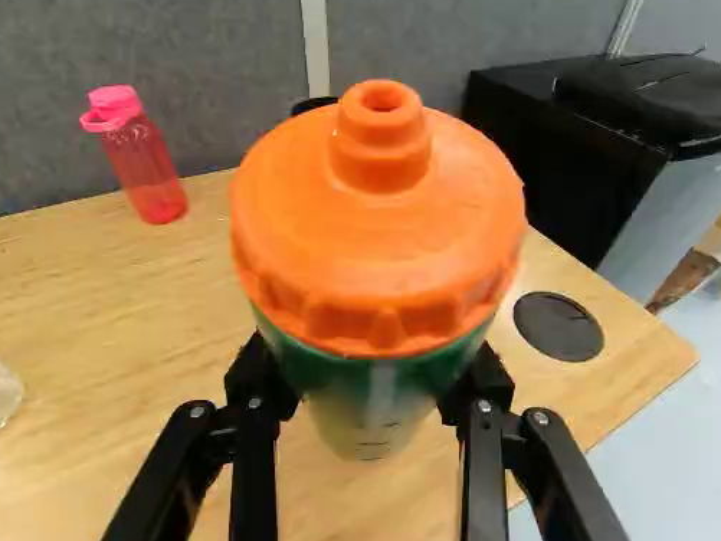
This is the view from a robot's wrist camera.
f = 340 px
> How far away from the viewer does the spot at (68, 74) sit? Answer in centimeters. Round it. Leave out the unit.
45
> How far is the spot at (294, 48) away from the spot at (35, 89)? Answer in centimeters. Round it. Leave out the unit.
36
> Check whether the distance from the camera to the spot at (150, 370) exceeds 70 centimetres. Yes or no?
no
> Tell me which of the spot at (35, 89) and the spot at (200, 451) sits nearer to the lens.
spot at (200, 451)
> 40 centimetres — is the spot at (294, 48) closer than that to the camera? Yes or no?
no
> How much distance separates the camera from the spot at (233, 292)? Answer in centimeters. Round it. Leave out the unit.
41
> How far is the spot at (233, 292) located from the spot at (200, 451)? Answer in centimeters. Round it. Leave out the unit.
31
